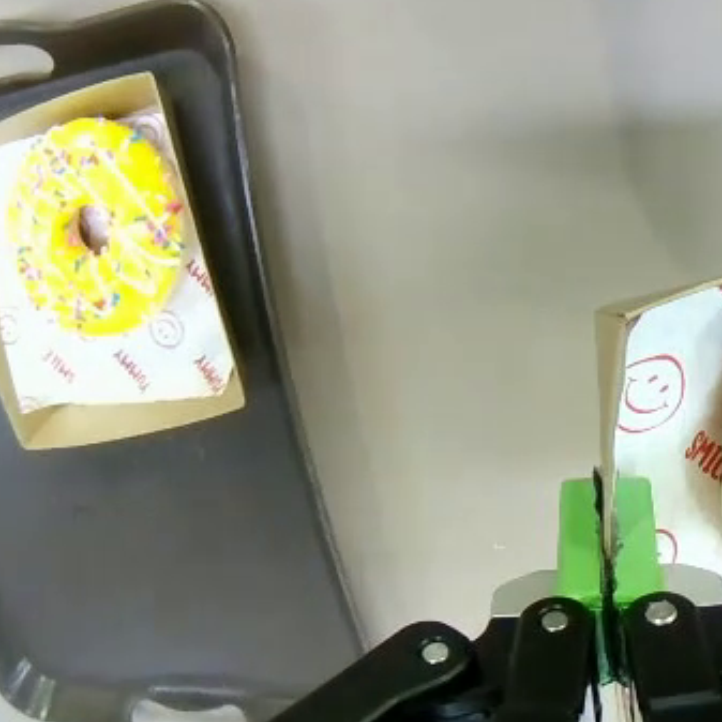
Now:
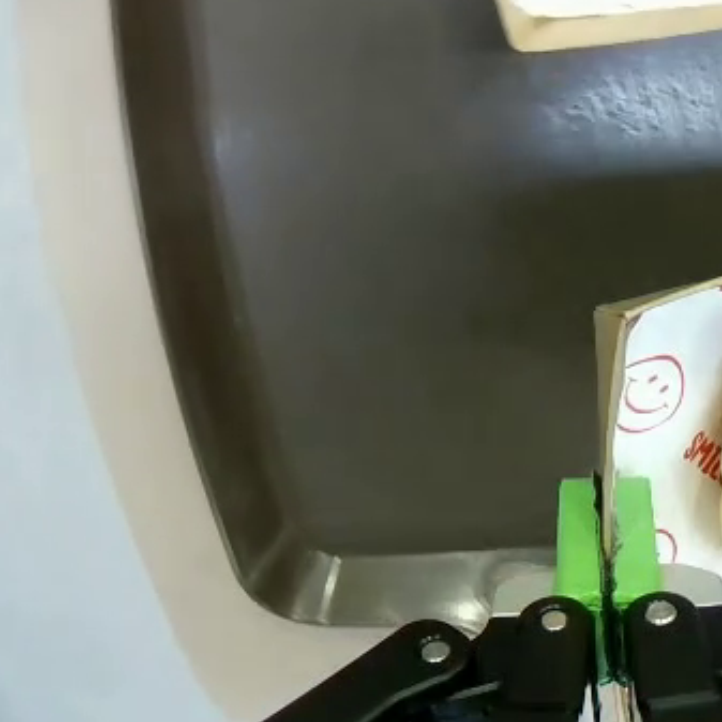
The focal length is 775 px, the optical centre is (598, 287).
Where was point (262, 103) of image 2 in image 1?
out of view
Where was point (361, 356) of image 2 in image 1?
[31, 576]
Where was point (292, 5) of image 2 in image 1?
out of view
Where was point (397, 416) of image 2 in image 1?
[59, 611]
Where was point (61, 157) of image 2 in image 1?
out of view
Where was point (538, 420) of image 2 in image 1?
[130, 625]
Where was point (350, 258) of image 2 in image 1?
[11, 522]
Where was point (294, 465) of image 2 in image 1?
[18, 629]
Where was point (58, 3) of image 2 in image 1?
out of view
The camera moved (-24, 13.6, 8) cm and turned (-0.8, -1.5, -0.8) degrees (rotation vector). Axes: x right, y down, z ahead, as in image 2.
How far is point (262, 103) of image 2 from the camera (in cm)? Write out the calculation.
Match in image 1: out of view, so can't triangulate
Estimated depth ≈ 25.4 cm
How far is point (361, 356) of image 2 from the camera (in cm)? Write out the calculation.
Match in image 1: (31, 576)
Lens distortion: too large to triangulate
Estimated depth ≈ 28.1 cm
